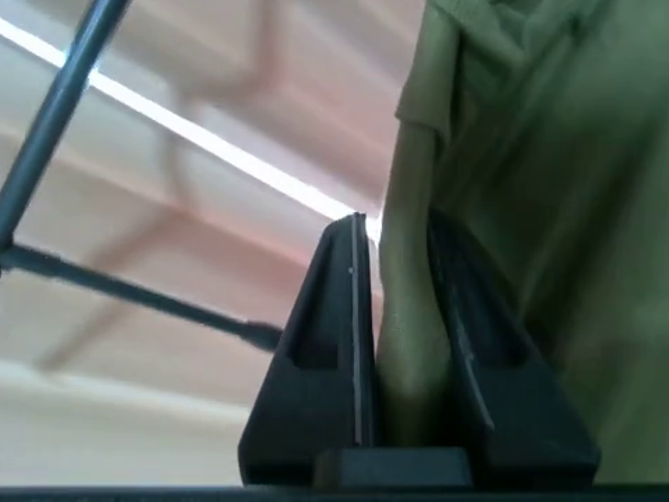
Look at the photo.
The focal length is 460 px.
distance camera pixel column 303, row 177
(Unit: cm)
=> Approximately 63.5 centimeters.
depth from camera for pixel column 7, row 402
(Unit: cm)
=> Its depth is about 66.5 centimeters.
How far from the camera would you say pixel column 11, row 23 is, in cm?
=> 45.4 centimeters, roughly.
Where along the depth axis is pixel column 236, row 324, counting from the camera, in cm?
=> Depth: 53.7 centimeters.
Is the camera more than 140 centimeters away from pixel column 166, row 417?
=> No
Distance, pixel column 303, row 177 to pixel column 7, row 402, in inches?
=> Estimated: 20.7 inches.
